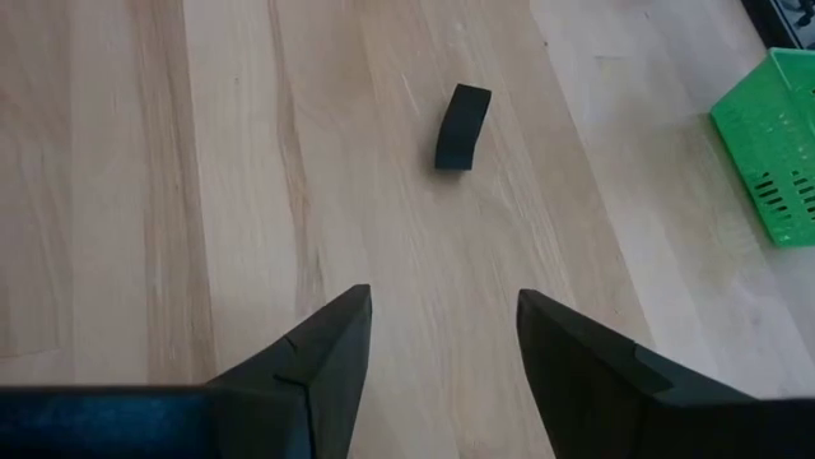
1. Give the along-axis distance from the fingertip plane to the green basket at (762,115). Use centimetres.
It's 22.1 centimetres.
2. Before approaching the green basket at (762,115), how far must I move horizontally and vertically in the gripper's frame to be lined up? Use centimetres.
You'd move 25.2 centimetres to the right and 3.0 centimetres up.
